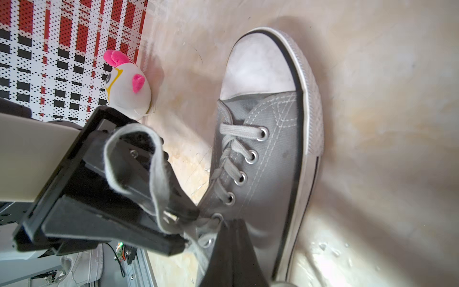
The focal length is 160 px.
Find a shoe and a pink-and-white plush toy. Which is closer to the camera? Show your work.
Shoe: at (266, 152), depth ≈ 10.7 cm
Pink-and-white plush toy: at (126, 84), depth ≈ 33.1 cm
Comparison: 10.7 < 33.1
Closer to the camera: shoe
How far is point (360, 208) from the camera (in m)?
0.100
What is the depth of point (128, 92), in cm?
33.4
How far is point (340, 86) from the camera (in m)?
0.109
